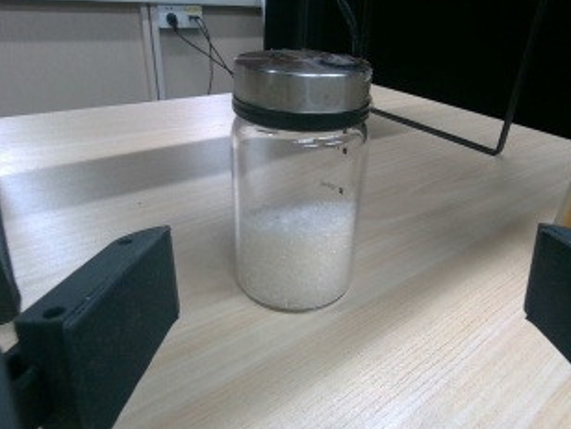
Query: Give the depth of pixel (293, 324) relative to the camera.
[A] 14.6 in
[B] 6.7 in
Result: B
Query: Determine whether pixel (206, 337) is located at a distance greater than 8.6 in from the camera.
[A] No
[B] Yes
Result: A
Query: need distance pixel (4, 86) to pixel (0, 10)
[A] 17.2 in
[B] 11.7 in
[C] 25.2 in
[D] 8.0 in
Result: D
Query: Need depth of pixel (177, 117) from the camera.
[A] 16.5 in
[B] 6.8 in
[C] 10.6 in
Result: A
Query: What is the depth value of pixel (406, 272)?
[A] 8.0 in
[B] 17.6 in
[C] 3.7 in
[D] 38.5 in
Result: A
Query: Depth to pixel (4, 86), please.
[A] 48.3 in
[B] 99.9 in
[C] 69.5 in
[D] 143.6 in
Result: A
Query: dist pixel (293, 324) to pixel (406, 272)?
[A] 1.6 in
[B] 2.7 in
[C] 0.9 in
Result: B
Query: What's the depth of pixel (0, 10) in this frame?
[A] 45.3 in
[B] 28.3 in
Result: A
